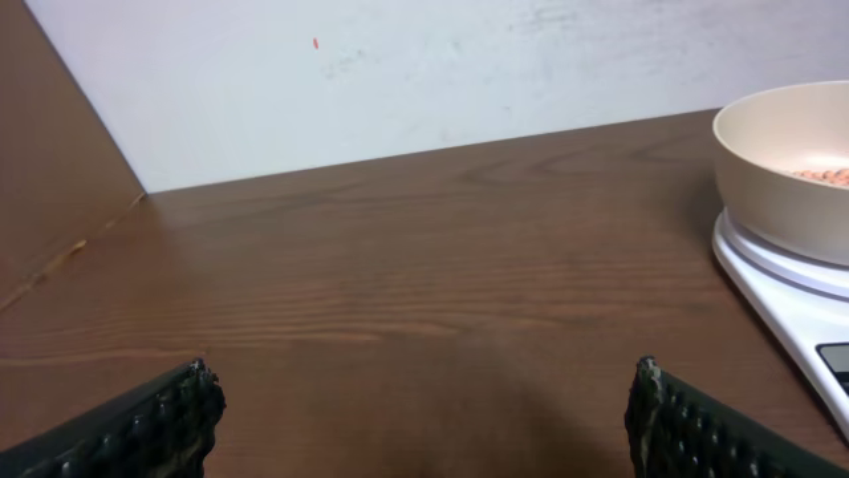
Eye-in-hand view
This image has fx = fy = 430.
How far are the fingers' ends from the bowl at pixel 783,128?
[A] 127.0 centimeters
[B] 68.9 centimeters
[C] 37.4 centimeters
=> [C]
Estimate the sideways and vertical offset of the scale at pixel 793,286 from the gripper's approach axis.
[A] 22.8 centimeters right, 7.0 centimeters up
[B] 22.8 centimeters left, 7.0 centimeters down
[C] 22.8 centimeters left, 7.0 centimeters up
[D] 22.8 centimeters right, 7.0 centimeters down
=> [D]
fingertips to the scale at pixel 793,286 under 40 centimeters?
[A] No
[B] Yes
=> [B]
